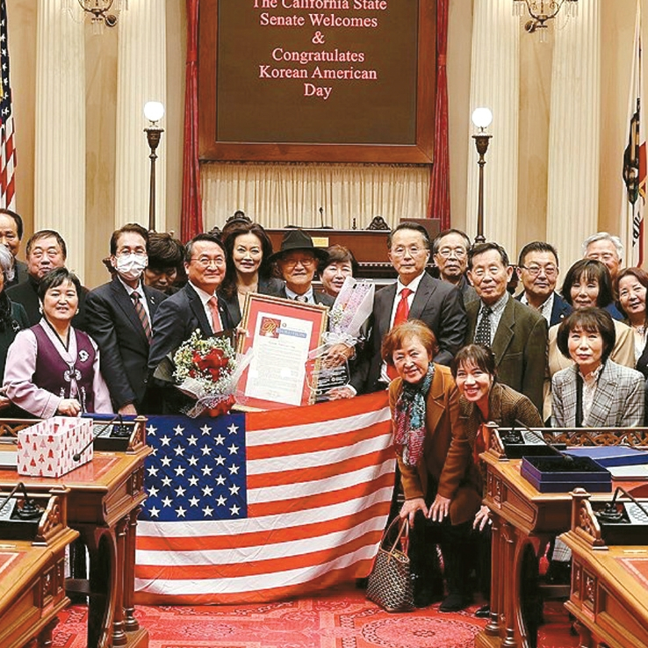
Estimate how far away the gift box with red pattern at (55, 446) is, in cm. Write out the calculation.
Edges: (17, 447), (93, 447)
Actual size ≈ 27.2 cm
Size in the image = 93 - 17 = 76 px
Focal length ≈ 1070 px
Distance = focal length * actual size / size in the image = 1070 * 27.2 / 76 = 382.9 cm
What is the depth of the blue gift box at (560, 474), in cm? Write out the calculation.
Edges: (521, 475), (611, 473)
Actual size ≈ 31.4 cm
Size in the image = sqrt((611 - 521)^2 + (475 - 473)^2) = 90 px
Distance = focal length * actual size / size in the image = 1070 * 31.4 / 90 = 373.3 cm
